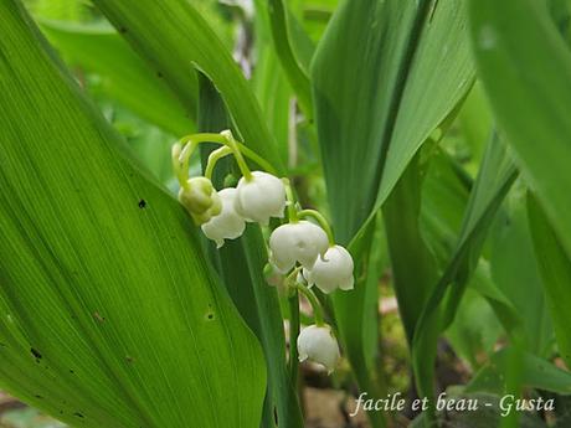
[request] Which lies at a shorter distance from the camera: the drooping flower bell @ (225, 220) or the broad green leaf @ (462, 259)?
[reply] drooping flower bell
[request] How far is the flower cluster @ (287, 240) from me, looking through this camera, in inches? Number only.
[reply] 7.3
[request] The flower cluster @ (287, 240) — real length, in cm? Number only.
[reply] 3.8
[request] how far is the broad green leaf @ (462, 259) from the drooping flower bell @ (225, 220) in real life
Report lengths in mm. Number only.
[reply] 63
